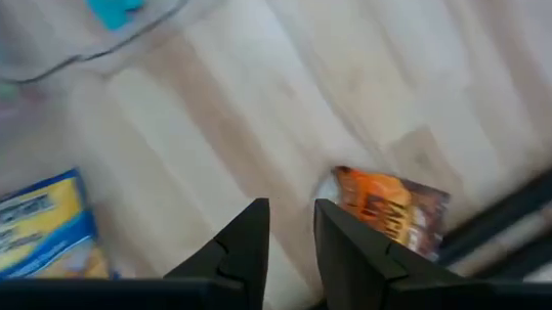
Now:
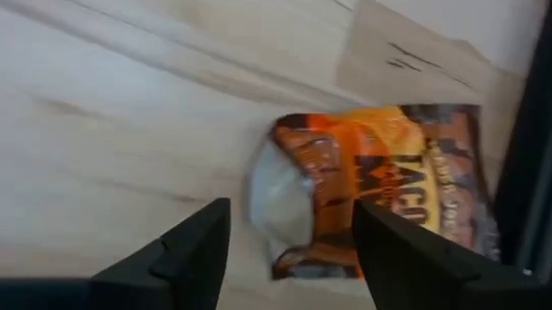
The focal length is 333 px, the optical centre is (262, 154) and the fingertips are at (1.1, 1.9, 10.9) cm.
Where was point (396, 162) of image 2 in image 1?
[390, 204]
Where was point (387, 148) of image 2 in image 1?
[386, 195]
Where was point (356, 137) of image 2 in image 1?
[370, 185]
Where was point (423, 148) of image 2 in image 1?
[408, 203]
